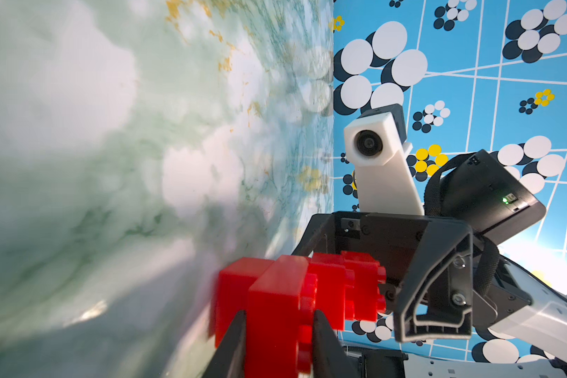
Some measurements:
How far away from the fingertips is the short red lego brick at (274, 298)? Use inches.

About 0.6in straight-line.

